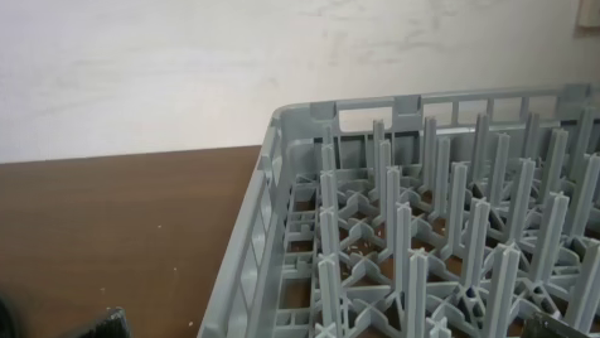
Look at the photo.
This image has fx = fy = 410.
A straight line from the surface at x=62, y=29 to the surface at x=178, y=82 would be 16.7 centimetres long.
The surface at x=151, y=275 is at a depth of 39.5 centimetres.
From where the picture was taken, the surface at x=62, y=29 is about 58.7 centimetres away.
The real-world distance between the surface at x=255, y=138 and the surface at x=151, y=275 is approximately 29.4 centimetres.
